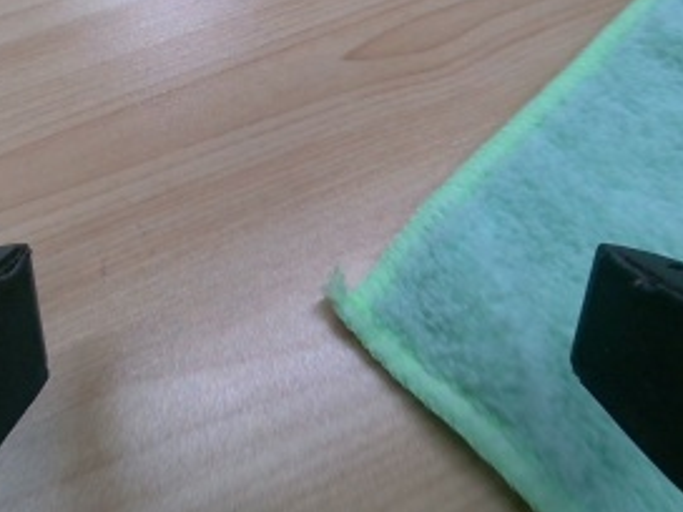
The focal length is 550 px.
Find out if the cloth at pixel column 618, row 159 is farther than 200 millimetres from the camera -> Nope
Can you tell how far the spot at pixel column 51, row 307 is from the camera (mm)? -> 108
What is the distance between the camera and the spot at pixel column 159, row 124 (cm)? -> 13.2
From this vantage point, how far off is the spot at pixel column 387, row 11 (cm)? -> 16.0
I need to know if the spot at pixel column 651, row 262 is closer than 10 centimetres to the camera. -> Yep
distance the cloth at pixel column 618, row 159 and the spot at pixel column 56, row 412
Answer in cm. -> 14.3
